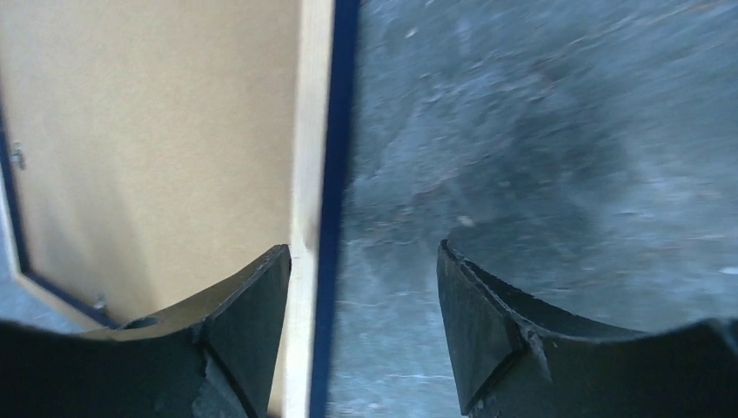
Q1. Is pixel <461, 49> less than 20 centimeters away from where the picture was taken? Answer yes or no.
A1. Yes.

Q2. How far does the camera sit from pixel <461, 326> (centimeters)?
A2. 11.0 centimeters.

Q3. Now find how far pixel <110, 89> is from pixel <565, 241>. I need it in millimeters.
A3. Looks like 265 millimeters.

